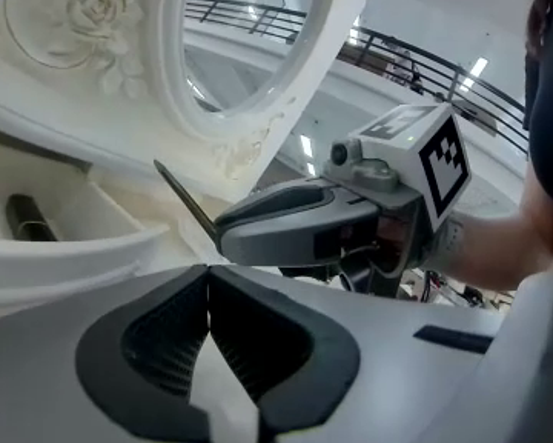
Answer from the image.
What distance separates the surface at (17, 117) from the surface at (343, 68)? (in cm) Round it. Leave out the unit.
331

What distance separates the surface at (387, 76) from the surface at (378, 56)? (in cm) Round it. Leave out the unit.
35

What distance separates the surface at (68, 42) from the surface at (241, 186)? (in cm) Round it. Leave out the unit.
61

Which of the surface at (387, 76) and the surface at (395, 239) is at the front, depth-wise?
surface at (395, 239)

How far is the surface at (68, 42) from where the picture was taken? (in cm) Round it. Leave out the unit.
11

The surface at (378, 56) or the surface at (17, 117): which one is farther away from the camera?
surface at (378, 56)

